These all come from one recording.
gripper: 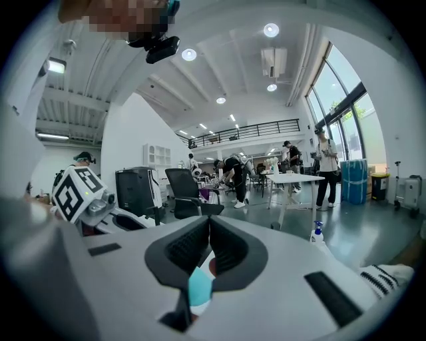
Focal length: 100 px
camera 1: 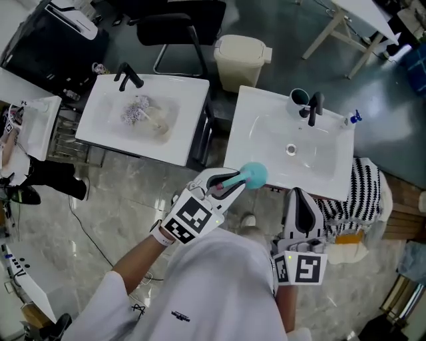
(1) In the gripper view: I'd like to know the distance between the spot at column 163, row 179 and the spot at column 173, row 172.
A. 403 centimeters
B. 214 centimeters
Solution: B.
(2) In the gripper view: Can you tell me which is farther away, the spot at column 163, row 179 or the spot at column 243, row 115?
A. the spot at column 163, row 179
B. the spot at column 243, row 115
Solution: B.
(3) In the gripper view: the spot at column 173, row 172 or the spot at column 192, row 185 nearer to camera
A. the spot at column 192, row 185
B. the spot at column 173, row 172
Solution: B.
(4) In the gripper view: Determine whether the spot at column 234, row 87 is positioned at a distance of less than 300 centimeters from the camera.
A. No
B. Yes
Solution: A.
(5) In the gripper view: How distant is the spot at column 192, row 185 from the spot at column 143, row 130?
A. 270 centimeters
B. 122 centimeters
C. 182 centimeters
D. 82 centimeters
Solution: A.
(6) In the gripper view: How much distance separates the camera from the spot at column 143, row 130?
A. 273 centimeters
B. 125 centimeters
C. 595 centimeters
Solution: A.
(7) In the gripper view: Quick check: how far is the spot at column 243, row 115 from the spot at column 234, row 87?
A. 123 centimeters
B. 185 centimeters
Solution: B.
